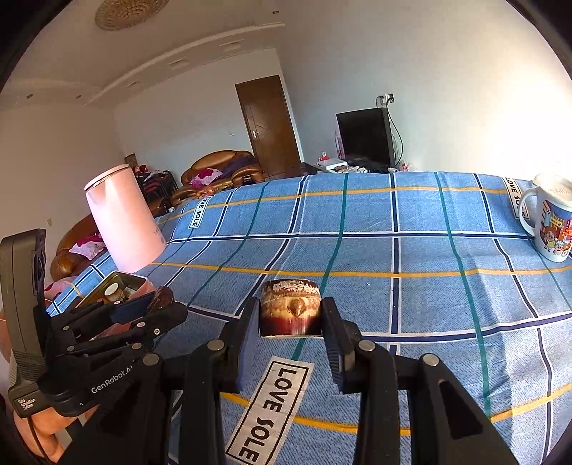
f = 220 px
Q1. the depth at the spot at (x=246, y=332)? Roughly is fine.
A1. 83 millimetres

Q2. Which is further into the scene, the spot at (x=139, y=235) or the spot at (x=296, y=295)?
A2. The spot at (x=139, y=235)

Q3. Any idea how far the spot at (x=309, y=153) is from the spot at (x=360, y=231)? Roughly is fine.
A3. 3896 millimetres

Q4. For the log: distance between the spot at (x=158, y=166) and the spot at (x=296, y=295)? Roughly is fine.
A4. 4634 millimetres

Q5. When you look at this photo, can you tell me which of the two, the spot at (x=309, y=153) or the spot at (x=360, y=231), is positioned farther away from the camera that took it?
A5. The spot at (x=309, y=153)

Q6. In this picture, how far from the camera is the spot at (x=420, y=403)? Roughly is fine.
A6. 47 millimetres

